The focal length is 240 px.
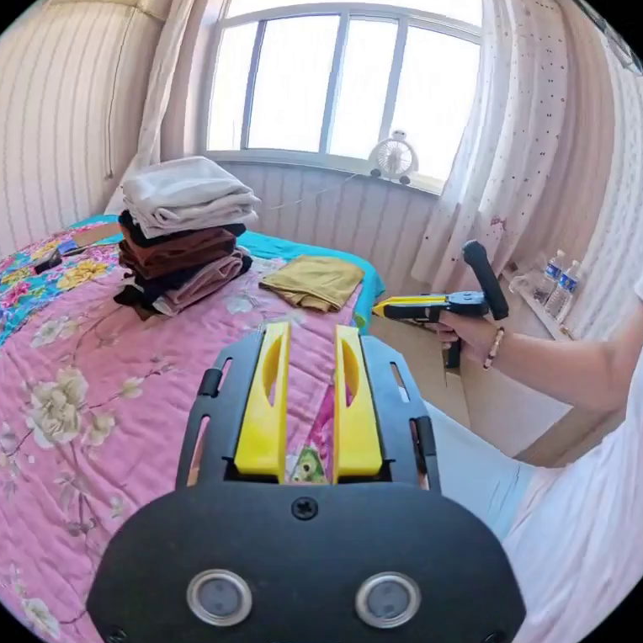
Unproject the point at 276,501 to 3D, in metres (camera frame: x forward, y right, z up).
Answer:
(0.046, -0.010, -0.042)

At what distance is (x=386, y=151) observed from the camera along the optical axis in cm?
109.6

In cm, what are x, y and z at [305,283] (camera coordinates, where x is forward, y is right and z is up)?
(65.6, -4.4, 10.7)

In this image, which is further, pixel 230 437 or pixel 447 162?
pixel 447 162

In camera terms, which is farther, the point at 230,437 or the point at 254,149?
the point at 254,149

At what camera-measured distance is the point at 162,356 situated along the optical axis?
394mm

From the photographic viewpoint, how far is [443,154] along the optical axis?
3.504 feet

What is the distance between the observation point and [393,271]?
1.442m

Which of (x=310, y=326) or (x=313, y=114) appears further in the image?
(x=313, y=114)

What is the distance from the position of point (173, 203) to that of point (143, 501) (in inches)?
20.11

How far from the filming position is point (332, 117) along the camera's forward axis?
116.8cm

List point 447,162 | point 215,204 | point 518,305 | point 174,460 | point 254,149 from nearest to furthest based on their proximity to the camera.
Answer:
point 174,460
point 215,204
point 518,305
point 447,162
point 254,149

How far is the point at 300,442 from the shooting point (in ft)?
1.145

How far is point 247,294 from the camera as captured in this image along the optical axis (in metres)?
0.607

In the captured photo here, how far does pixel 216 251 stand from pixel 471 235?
47.62 inches

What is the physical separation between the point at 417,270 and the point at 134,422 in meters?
1.438

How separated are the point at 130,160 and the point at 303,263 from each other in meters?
1.785

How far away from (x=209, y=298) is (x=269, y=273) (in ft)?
0.717

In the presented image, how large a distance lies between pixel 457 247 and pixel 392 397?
1.312 meters

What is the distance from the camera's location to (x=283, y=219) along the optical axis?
1.494 m

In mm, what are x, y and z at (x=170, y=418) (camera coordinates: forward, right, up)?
(302, -232, -150)

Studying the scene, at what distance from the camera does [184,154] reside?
1351 millimetres

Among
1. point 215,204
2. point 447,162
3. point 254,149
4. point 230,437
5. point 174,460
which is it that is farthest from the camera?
point 254,149
